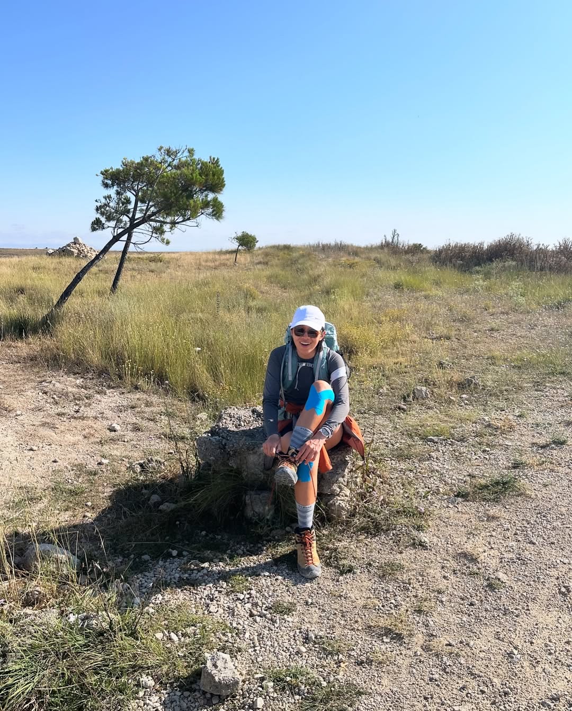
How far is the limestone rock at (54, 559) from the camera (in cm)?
268.2
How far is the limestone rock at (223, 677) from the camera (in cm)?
201.6
